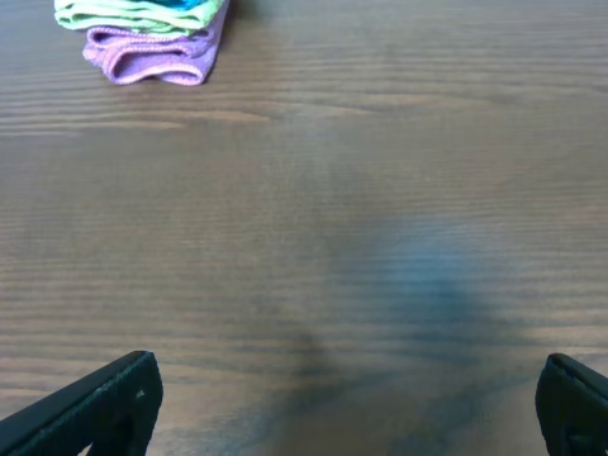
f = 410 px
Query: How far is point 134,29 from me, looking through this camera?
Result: Point 134,29 sits 31.7 centimetres from the camera.
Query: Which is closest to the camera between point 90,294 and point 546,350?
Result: Of point 546,350 and point 90,294, the one nearer the lens is point 546,350.
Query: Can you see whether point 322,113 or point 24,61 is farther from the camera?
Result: Between point 322,113 and point 24,61, the more distant from the lens is point 24,61.
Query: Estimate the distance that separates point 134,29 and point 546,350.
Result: The real-world distance between point 134,29 and point 546,350 is approximately 34.3 centimetres.
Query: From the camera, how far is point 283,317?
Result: Point 283,317 lies at roughly 21.2 centimetres from the camera.
